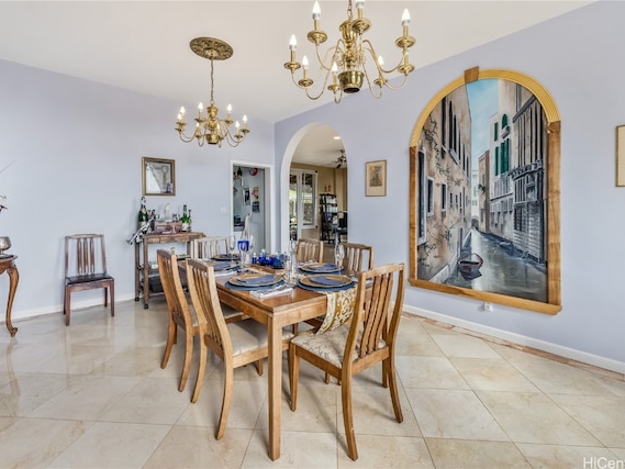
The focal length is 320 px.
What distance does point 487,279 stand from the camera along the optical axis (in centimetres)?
295

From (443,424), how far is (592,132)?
2.33 meters

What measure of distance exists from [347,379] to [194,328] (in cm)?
111

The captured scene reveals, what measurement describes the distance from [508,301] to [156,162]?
4.40 meters

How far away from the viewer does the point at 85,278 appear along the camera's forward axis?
3.56m

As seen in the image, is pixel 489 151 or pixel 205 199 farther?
pixel 205 199

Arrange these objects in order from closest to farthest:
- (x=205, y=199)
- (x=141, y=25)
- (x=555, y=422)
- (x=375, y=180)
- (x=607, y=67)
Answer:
1. (x=555, y=422)
2. (x=607, y=67)
3. (x=141, y=25)
4. (x=375, y=180)
5. (x=205, y=199)

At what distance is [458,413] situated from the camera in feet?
6.06

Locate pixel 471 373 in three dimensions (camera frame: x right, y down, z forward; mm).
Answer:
(1162, 1014, 2280)

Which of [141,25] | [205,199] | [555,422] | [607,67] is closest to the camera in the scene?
[555,422]

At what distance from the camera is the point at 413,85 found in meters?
3.41

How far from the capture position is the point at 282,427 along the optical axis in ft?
5.77

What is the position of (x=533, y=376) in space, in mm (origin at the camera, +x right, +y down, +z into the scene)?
(1587, 1016, 2235)

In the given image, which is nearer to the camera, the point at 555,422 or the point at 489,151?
the point at 555,422

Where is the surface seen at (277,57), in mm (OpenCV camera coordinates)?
(-343, -1754, 3166)

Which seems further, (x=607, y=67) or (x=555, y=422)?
(x=607, y=67)

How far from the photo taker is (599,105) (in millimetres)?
2262

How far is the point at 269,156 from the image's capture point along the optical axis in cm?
542

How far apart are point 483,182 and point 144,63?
3578 mm

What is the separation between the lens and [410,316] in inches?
138

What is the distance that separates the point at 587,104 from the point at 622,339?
5.75 feet

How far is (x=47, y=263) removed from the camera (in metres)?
3.66

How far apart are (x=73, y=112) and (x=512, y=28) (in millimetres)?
4556
